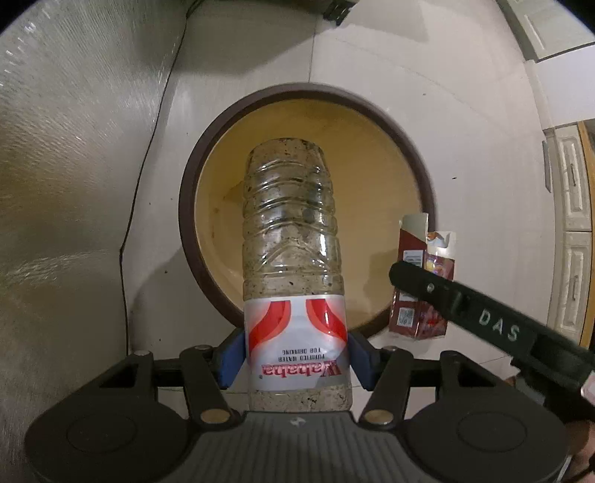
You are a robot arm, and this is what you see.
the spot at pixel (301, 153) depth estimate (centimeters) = 15.4
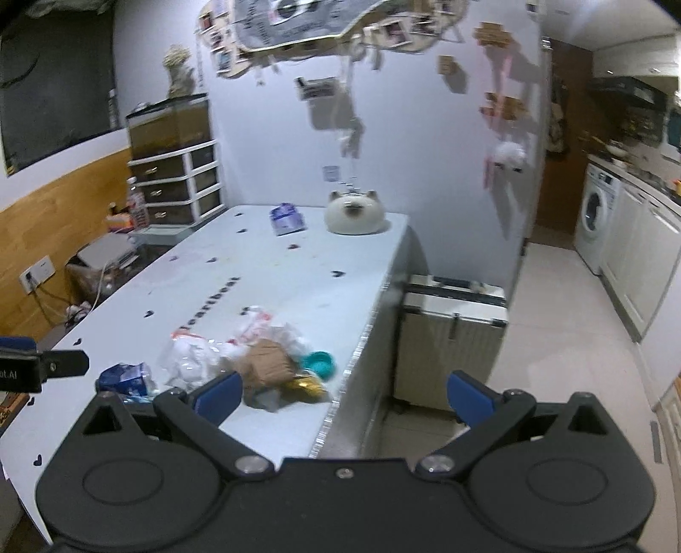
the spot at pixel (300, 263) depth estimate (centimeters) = 77.8
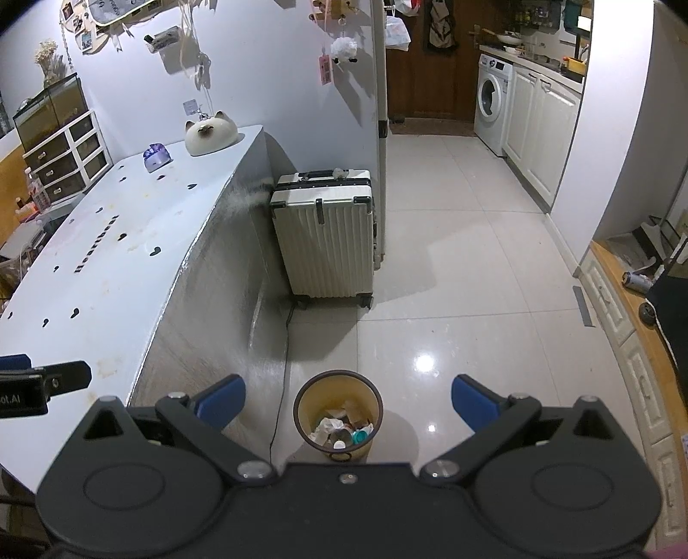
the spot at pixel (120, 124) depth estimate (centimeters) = 90.2
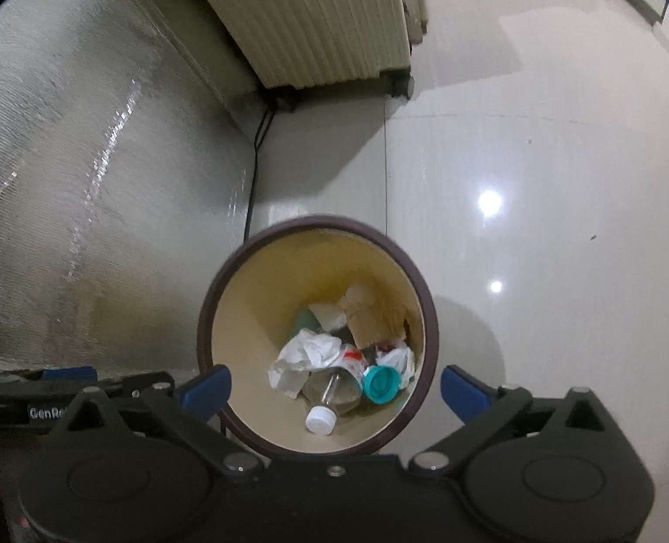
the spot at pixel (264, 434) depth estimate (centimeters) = 29.6
